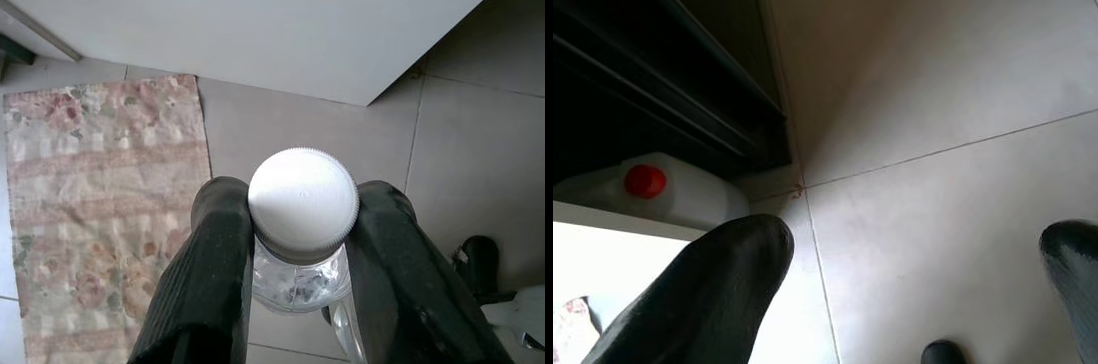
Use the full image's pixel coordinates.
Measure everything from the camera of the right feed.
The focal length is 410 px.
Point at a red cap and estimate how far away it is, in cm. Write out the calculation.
Position in the image: (650, 187)
Opposite edges: (640, 197), (650, 165)
Span in pixels = sqrt((650 - 640)^2 + (197 - 165)^2) = 34 px
Actual span: about 4.1 cm
Depth = focal length * actual span / span in pixels = 410 * 4.1 / 34 = 49.4 cm
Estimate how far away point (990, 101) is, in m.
0.72
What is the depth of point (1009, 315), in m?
0.63
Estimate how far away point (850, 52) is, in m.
0.81
